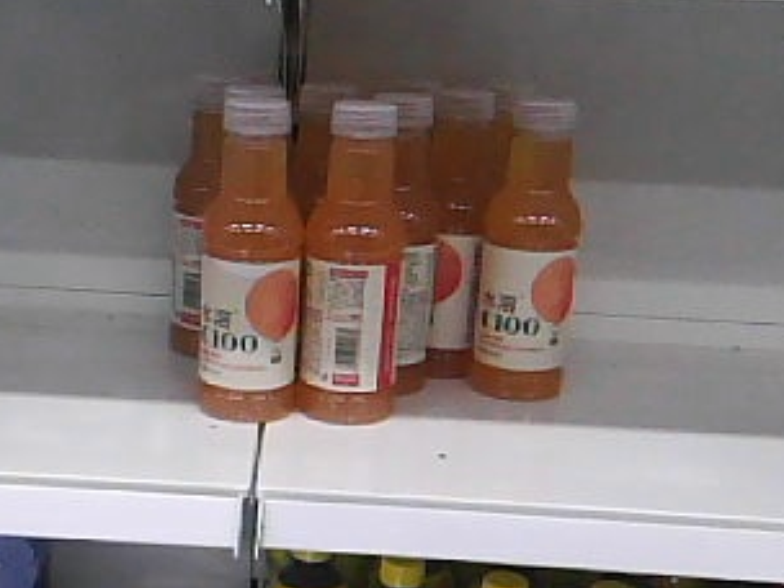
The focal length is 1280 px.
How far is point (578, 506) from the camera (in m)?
0.717
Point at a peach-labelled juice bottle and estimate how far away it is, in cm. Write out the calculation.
Position in the image: (532, 223)
Edge pixels: (516, 397), (545, 99)
Apparent span = √((545 − 516)² + (397 − 99)²) = 299 px
True span ≈ 19.5 cm
Distance = focal length × true span ÷ apparent span = 1280 × 19.5 ÷ 299 = 83.5 cm
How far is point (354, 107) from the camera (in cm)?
76.7
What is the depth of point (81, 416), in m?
0.816
